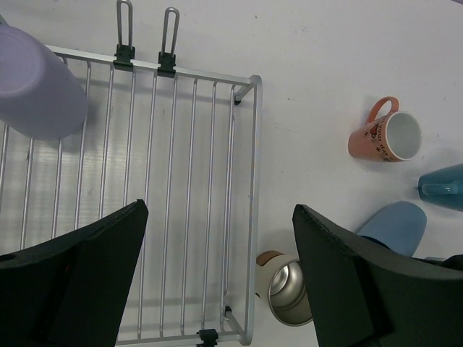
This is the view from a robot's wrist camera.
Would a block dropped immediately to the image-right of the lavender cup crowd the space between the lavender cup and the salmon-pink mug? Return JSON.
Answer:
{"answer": "yes"}
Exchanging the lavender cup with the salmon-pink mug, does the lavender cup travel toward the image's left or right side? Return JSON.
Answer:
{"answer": "right"}
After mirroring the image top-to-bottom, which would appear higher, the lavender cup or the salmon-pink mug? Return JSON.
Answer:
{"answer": "the salmon-pink mug"}
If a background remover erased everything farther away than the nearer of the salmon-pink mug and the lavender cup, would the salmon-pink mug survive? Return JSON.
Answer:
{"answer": "no"}
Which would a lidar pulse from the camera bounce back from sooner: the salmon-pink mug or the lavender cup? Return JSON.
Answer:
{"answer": "the lavender cup"}
